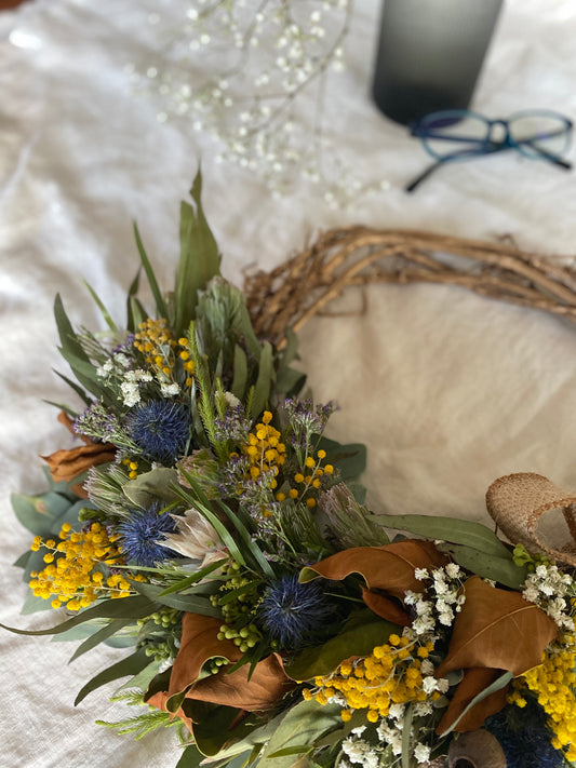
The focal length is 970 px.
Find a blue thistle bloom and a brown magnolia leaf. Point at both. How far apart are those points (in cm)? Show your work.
Blue thistle bloom: at (295, 611), depth ≈ 50.6 cm
Brown magnolia leaf: at (384, 565), depth ≈ 49.6 cm
Gap across the image ≈ 5.2 cm
Depth gap = 50.6 − 49.6 = 1.0 cm
Total distance = √(gap across the image² + depth gap²) = √(5.2² + 1.0²) = 5.3 cm
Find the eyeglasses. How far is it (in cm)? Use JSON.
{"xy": [492, 137], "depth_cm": 87.4}
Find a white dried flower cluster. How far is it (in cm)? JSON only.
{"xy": [436, 600], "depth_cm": 50.9}
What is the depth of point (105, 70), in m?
0.91
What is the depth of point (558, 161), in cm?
83.4
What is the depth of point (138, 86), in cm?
90.6
